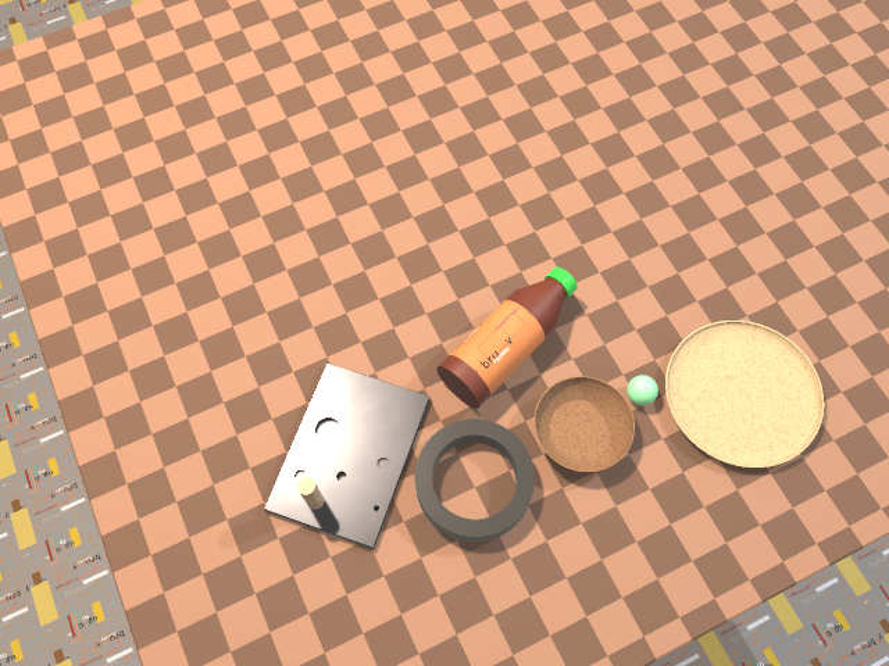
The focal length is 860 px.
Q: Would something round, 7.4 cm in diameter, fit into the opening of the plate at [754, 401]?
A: Yes.
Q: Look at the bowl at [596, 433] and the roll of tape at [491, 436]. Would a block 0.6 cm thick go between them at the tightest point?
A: Yes.
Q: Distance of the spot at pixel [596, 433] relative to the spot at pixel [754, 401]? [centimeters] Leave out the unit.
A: 15.4
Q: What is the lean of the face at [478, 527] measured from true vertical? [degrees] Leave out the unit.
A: 89
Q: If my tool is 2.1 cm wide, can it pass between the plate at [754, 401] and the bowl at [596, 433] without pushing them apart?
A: Yes.
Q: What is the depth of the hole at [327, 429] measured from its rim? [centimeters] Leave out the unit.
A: 0.6
